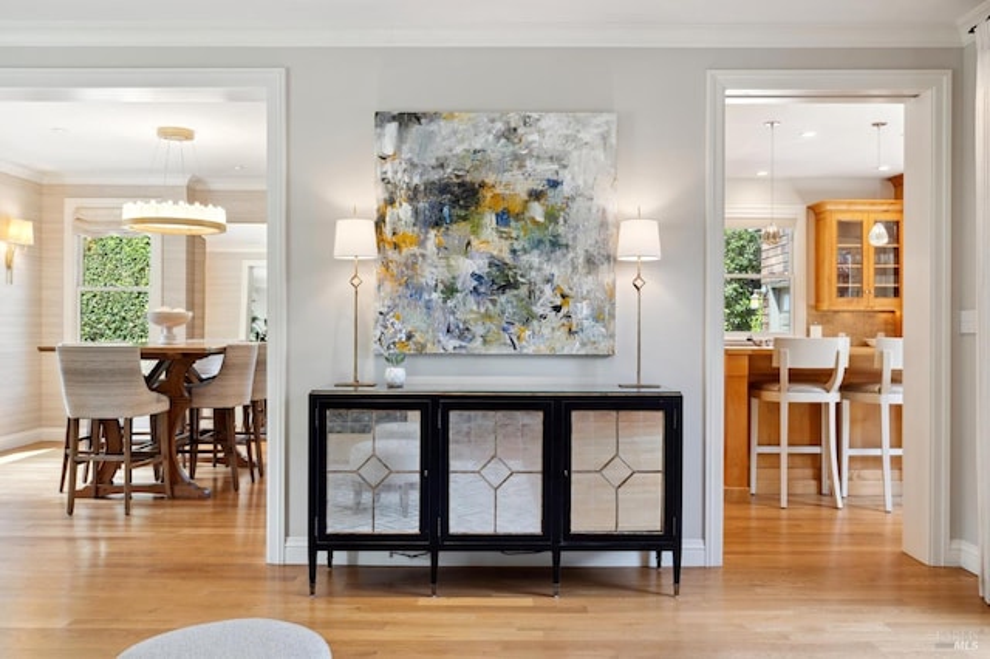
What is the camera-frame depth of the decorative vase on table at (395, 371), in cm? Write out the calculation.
Opposite edges: (395, 351), (395, 388)
Physical size parallel to the image plane ≈ 16.9 cm
Size in pixels = 388 - 351 = 37 px
Focal length ≈ 730 px
Depth = focal length × physical size / size in pixels = 730 × 16.9 / 37 = 333.4 cm
